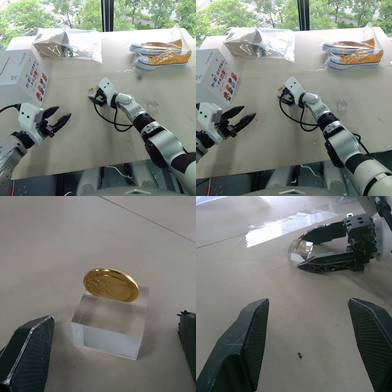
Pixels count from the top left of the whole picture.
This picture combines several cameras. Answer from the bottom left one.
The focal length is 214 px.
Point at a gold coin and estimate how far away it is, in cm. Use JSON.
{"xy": [111, 284], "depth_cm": 10.1}
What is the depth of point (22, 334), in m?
0.07
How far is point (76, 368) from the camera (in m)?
0.09
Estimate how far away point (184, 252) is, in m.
0.16
